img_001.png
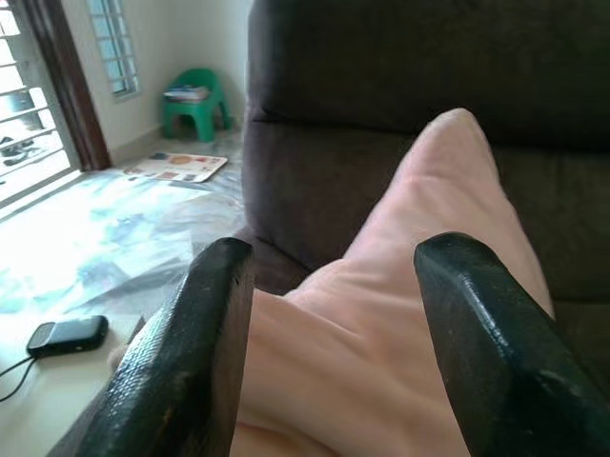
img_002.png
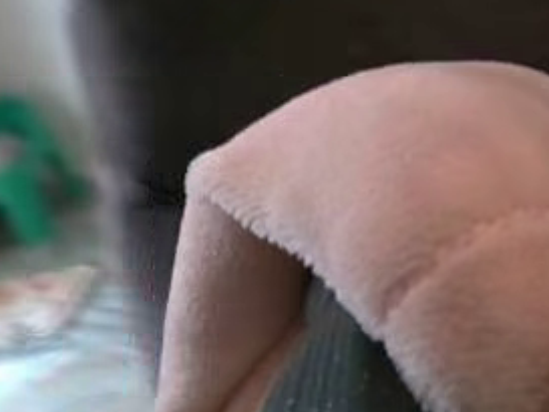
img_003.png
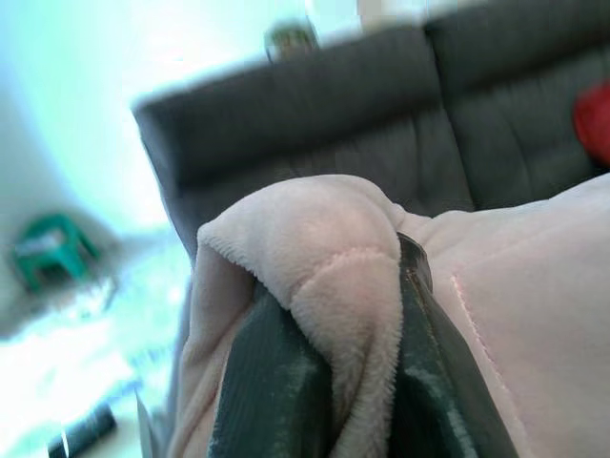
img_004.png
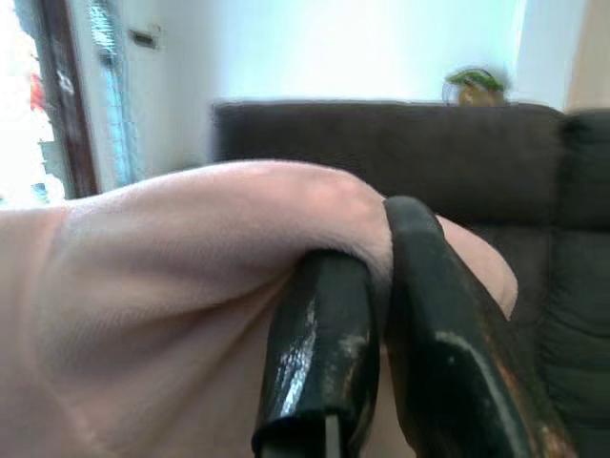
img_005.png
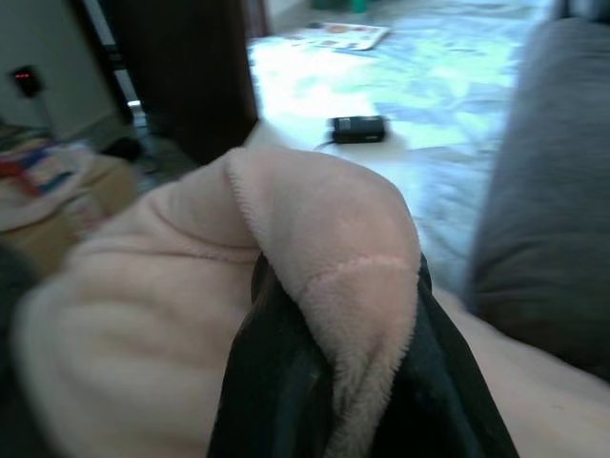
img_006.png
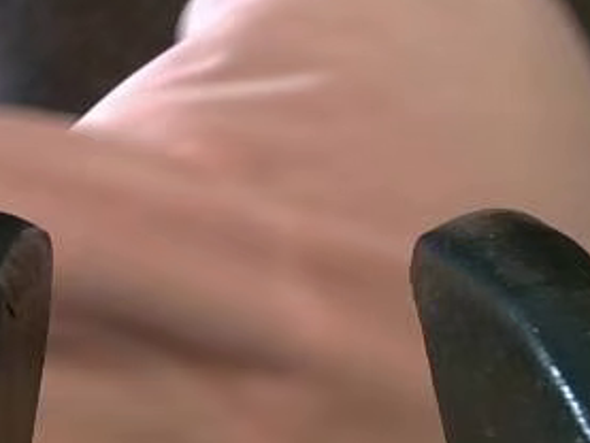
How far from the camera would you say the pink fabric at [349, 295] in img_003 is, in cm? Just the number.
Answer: 5.6
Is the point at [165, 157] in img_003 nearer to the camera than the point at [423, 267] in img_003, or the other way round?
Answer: point at [423, 267] in img_003
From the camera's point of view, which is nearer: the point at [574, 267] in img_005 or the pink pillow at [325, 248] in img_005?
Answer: pink pillow at [325, 248] in img_005
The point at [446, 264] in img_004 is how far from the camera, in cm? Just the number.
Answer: 6.3
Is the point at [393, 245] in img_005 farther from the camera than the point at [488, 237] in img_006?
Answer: No
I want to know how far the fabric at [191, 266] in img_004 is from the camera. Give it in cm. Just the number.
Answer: 7.2
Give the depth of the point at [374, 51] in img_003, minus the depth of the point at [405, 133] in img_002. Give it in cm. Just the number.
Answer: 78.5
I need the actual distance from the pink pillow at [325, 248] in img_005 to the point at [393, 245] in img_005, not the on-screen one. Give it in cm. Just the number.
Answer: 1.2
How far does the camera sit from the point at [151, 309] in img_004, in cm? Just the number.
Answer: 7.4
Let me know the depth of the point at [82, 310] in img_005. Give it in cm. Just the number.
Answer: 11.2
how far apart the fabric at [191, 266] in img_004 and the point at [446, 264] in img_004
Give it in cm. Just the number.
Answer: 4.5
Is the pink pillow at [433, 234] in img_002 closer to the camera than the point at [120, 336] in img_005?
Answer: Yes
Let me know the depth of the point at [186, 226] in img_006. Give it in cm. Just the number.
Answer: 18.9
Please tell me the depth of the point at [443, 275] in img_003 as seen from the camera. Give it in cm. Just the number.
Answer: 9.5
